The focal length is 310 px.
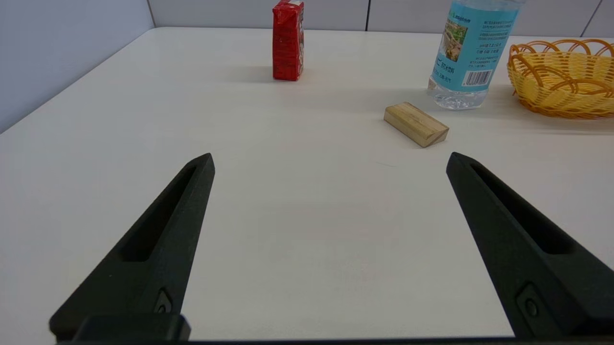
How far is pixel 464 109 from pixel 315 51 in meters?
0.26

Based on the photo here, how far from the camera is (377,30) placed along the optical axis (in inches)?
23.49

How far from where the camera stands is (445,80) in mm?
349

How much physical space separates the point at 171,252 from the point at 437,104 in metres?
0.36

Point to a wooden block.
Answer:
[416,123]

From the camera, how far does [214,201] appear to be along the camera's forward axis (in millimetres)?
241

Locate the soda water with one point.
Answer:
[467,53]

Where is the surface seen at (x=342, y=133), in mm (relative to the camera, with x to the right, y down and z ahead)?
(32, -44, 318)

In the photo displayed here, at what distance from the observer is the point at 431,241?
214 millimetres

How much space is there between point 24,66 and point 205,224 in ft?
0.99

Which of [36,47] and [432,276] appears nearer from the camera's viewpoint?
[432,276]

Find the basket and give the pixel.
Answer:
(563, 79)

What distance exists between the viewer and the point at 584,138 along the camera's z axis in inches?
12.54

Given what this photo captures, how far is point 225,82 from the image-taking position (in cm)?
40.7

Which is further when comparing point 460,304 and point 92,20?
point 92,20

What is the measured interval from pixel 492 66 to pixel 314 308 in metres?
0.31

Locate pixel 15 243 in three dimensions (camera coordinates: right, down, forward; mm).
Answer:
(-199, 45, 206)

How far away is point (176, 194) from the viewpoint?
9.6 cm

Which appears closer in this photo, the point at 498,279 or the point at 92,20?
the point at 498,279

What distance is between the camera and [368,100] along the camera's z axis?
0.38m
